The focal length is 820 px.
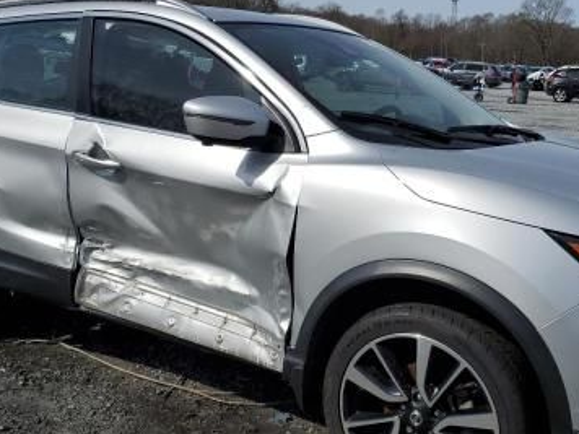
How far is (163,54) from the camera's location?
3.61 metres

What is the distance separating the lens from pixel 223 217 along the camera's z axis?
325 centimetres

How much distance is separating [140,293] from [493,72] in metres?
53.4

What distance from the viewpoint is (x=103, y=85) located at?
3742 mm

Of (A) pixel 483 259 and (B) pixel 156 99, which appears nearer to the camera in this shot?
(A) pixel 483 259

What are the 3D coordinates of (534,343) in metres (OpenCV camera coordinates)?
(0.77, 0.40, 2.55)

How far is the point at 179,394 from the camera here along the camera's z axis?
395 cm

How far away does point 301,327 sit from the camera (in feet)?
10.1

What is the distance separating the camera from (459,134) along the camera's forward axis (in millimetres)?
3419

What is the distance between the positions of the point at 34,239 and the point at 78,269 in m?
0.31

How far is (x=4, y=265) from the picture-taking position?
160 inches

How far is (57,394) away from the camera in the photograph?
12.9 ft

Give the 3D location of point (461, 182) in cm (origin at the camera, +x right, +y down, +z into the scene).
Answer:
(58, -12, 275)

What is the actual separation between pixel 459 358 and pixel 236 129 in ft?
3.80

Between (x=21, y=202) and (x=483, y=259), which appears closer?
(x=483, y=259)

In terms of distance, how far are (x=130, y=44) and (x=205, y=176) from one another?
33.8 inches

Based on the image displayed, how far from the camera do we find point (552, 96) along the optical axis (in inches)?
1544

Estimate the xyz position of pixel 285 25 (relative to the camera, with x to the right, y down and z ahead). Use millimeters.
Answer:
(-19, -910, 3906)

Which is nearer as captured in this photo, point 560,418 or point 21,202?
point 560,418

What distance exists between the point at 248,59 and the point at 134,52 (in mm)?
649

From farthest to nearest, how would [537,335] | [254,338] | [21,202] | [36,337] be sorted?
[36,337], [21,202], [254,338], [537,335]

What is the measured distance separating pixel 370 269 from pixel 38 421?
1.77 metres

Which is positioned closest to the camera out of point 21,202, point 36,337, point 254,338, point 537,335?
point 537,335
